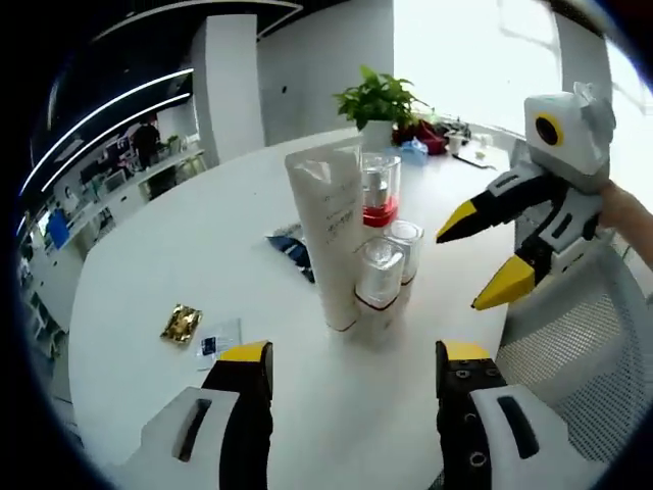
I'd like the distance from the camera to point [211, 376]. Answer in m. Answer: 0.067 m.
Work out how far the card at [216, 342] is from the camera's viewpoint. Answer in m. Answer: 0.207 m.
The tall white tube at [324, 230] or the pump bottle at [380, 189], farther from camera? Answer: The pump bottle.
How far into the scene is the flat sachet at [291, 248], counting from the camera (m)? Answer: 0.330 m.
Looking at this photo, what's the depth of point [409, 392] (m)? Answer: 0.167 m.
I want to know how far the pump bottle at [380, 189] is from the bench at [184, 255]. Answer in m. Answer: 0.391 m.
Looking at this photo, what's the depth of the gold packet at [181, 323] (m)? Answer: 0.221 m.
